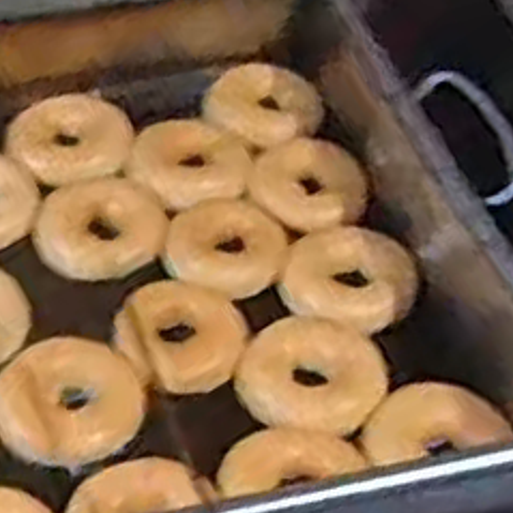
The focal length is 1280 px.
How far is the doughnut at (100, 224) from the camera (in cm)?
93.3
